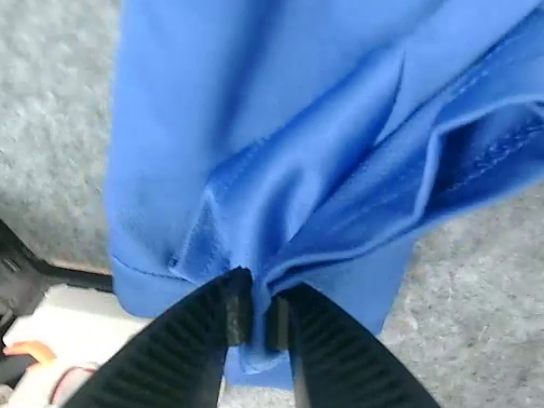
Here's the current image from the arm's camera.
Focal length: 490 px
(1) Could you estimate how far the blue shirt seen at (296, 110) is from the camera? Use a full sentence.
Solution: The estimated depth of the blue shirt seen at (296, 110) from the camera is 0.154 m.
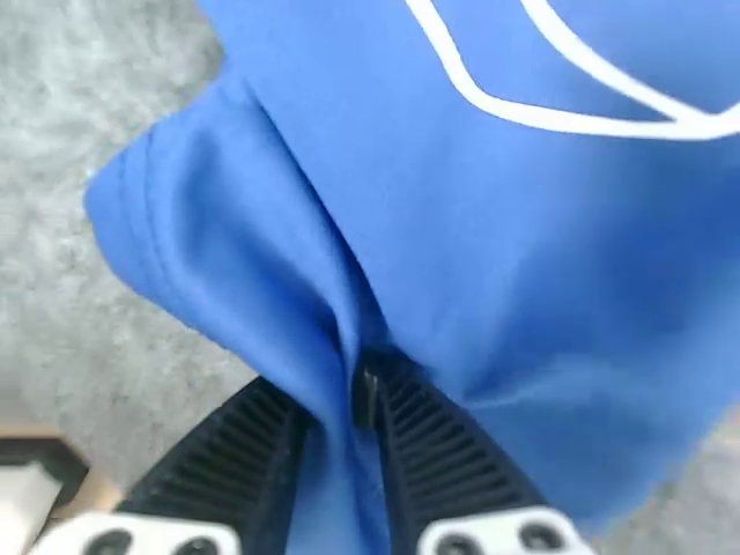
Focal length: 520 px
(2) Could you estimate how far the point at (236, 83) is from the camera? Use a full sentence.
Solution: The estimated depth of the point at (236, 83) from the camera is 0.100 m.
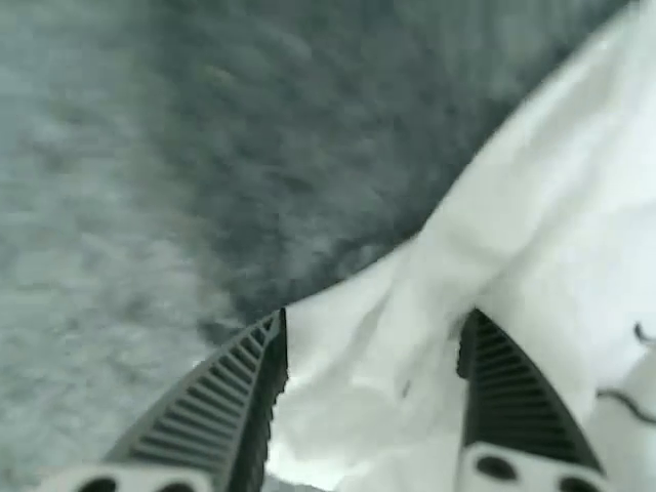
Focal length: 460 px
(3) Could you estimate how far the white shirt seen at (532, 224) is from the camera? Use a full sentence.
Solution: The estimated depth of the white shirt seen at (532, 224) from the camera is 0.115 m.
